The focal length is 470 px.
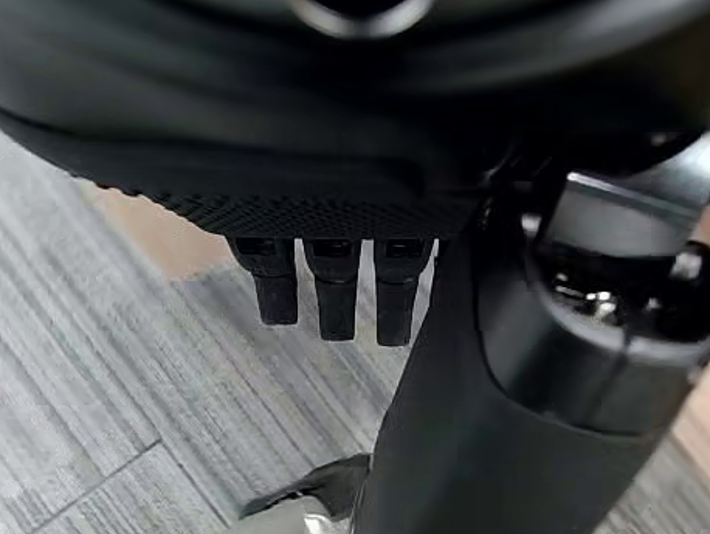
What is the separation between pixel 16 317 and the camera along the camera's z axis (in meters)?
0.527

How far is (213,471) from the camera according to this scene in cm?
50.2

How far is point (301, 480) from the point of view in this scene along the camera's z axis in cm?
49.5

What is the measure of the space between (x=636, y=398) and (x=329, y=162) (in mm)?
50

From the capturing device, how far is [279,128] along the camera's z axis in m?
0.058

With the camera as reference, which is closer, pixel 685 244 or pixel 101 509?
pixel 685 244

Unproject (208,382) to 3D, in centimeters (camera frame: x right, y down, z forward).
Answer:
(-16.3, 12.9, 52.0)

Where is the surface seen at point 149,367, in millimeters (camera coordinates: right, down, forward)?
(-226, 111, 521)

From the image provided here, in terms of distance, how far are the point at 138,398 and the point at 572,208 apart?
54.5 centimetres

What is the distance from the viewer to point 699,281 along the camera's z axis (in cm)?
6.0

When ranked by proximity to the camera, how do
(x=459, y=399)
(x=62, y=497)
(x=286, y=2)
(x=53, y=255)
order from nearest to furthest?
(x=286, y=2)
(x=459, y=399)
(x=62, y=497)
(x=53, y=255)

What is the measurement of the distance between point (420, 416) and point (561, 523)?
2.8cm

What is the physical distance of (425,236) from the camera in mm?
89

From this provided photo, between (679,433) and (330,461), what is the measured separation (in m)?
0.410

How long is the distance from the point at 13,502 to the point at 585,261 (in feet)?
2.047

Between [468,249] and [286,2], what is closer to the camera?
[286,2]

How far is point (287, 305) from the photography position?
167 mm

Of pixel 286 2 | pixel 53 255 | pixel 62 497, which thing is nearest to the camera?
pixel 286 2

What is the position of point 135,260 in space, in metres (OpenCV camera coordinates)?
(-0.248, -0.006, 0.551)

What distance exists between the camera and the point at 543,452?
2.57 inches

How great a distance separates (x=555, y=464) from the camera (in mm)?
66

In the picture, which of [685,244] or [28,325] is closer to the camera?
[685,244]
